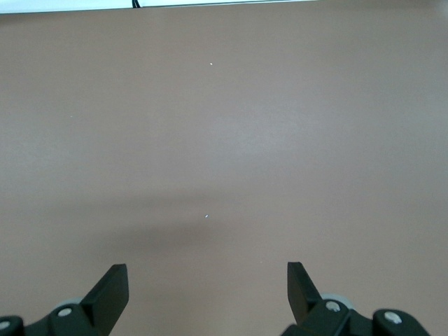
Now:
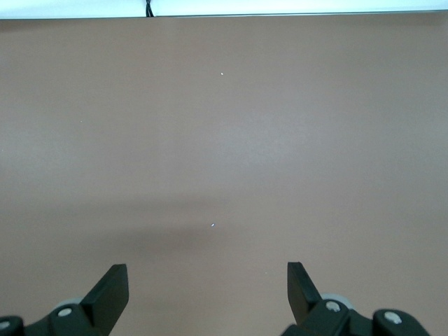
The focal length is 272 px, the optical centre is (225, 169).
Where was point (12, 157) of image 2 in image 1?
[3, 154]
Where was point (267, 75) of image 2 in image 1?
[257, 64]
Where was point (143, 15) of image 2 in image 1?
[130, 6]
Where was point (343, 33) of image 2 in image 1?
[333, 19]
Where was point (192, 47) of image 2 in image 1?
[181, 38]
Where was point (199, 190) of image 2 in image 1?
[192, 182]
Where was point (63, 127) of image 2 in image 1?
[53, 122]
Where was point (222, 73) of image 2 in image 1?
[211, 64]
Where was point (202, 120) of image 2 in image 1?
[193, 112]
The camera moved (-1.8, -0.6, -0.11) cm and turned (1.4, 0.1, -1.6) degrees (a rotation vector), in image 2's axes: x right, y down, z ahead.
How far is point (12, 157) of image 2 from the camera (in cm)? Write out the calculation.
In image 1: (3, 154)
Lens distortion: small
Without the rotation = (3, 154) rotated by (-1.4, -0.1, 1.6) degrees = (3, 154)
Parallax in x = 3 − 12 = -9 px, too small to triangulate
Depth by eye ≈ 61.3 cm
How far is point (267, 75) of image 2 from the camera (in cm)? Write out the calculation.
In image 1: (257, 64)
Lens distortion: small
Without the rotation = (257, 64) rotated by (-1.4, -0.1, 1.6) degrees = (259, 73)
Parallax in x = 259 − 267 = -8 px, too small to triangulate
Depth by eye ≈ 62.3 cm
